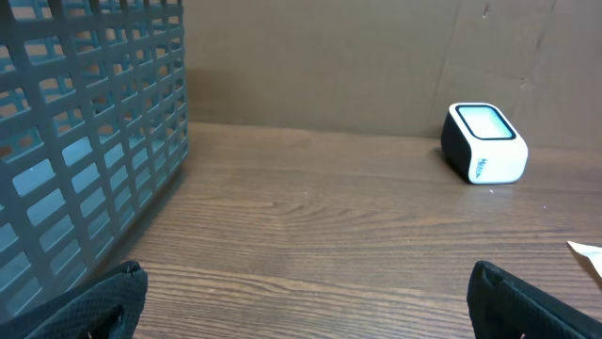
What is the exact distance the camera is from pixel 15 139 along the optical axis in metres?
0.177

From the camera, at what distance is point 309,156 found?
0.521 metres

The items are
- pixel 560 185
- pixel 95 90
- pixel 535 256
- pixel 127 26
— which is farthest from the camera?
pixel 560 185

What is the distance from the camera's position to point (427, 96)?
0.566 metres

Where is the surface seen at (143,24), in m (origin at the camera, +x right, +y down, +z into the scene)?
(-0.147, -0.135, 0.279)

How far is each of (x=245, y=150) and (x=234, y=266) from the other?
0.868 ft

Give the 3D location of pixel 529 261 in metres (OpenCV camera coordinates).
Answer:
(0.244, 0.097, 0.326)

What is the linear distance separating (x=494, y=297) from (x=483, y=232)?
33.6 cm

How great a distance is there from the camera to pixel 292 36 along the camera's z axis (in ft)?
1.797

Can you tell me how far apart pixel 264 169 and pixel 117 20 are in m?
0.284

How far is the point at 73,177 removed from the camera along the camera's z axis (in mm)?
225

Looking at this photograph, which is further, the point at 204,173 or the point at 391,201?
the point at 204,173

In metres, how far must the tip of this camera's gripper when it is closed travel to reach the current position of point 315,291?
0.210

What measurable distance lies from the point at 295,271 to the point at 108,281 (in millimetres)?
247

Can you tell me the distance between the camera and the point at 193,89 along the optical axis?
0.625 m

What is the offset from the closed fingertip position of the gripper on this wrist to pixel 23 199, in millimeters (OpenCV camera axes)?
(-166, -17, 85)

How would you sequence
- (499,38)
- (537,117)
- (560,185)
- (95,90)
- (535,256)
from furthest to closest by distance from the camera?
1. (537,117)
2. (499,38)
3. (560,185)
4. (535,256)
5. (95,90)

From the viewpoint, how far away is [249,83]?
0.602 metres

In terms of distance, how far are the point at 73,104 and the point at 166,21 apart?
158mm

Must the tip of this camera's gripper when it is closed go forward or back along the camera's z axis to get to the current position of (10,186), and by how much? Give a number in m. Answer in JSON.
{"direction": "forward", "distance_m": 0.076}

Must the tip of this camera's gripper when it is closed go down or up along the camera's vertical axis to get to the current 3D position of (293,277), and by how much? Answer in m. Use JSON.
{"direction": "down", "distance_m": 0.072}

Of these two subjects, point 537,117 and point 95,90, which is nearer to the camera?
point 95,90

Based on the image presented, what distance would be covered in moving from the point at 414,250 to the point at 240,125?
1.418 ft

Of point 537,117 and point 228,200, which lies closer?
point 228,200

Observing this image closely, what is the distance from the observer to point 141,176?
1.028 feet

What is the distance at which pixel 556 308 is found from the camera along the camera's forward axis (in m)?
0.065

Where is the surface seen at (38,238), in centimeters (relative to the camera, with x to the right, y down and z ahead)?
(-17.0, 4.3, 19.4)
